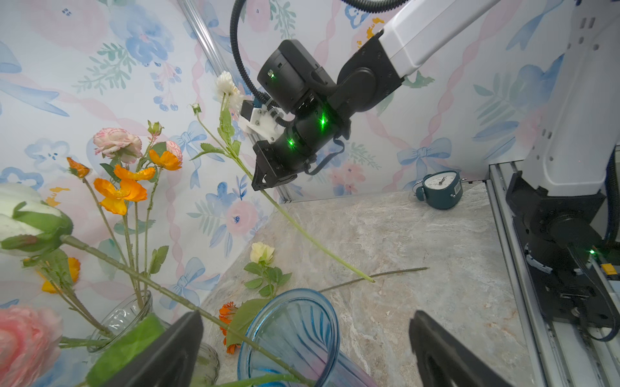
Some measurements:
Input: Not the pixel distance, the real one: how far is point (384, 290) from point (457, 222)? Tell me briefly.
Output: roughly 8.9 inches
Input: For point (384, 290) and point (425, 191), whose distance to the camera is larger? Tell me briefly.
Output: Farther: point (425, 191)
Input: Depth-wise, which is further back, point (481, 216) or point (231, 274)? Tell me briefly.
Output: Looks like point (231, 274).
Input: Who's farther from the camera here, point (291, 65) or point (457, 222)? Answer in a sentence.
Output: Point (457, 222) is further.
Input: Point (213, 122): less than 60 inches from camera? (yes/no)
Output: Yes
